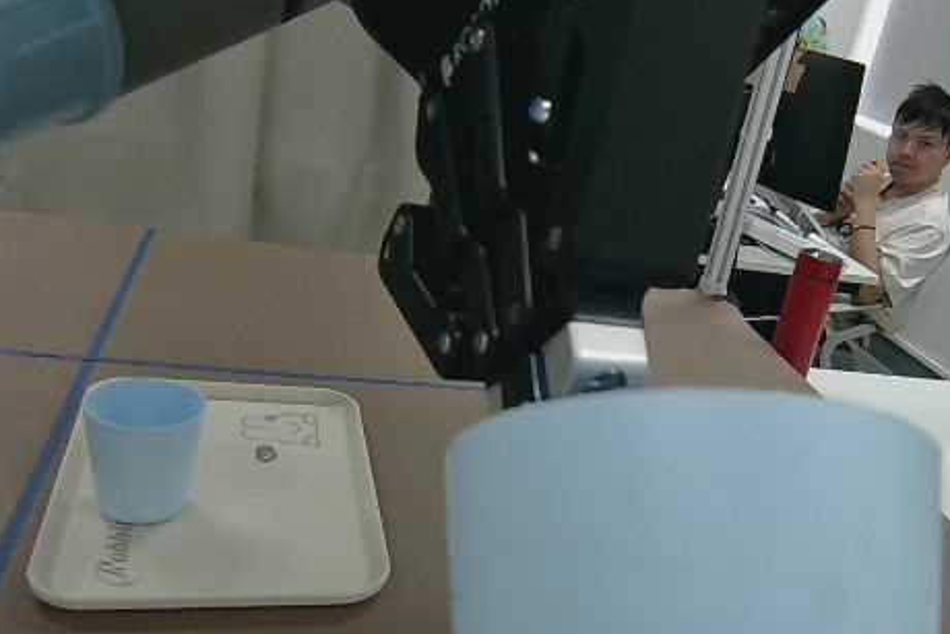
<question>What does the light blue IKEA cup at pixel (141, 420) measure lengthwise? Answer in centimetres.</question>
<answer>10.5</answer>
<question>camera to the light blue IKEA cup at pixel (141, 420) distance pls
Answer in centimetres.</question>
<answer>69.5</answer>
